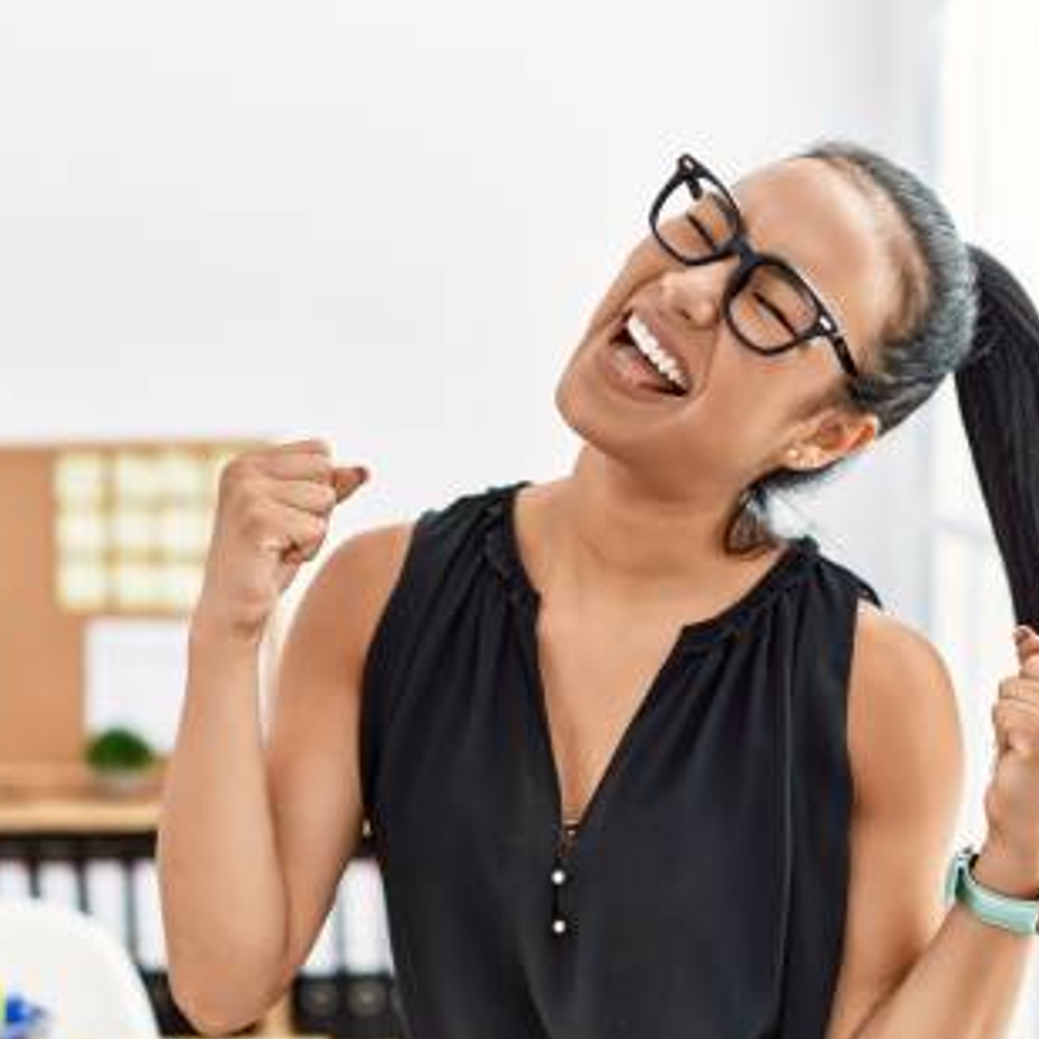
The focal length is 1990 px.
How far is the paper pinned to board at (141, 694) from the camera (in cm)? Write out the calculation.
Opposite edges: (160, 619), (160, 753)
True size ≈ 22.9 cm
Apparent size = 753 − 619 = 134 px
Distance from the camera = focal length × true size / apparent size = 1990 × 22.9 / 134 = 340.1 cm
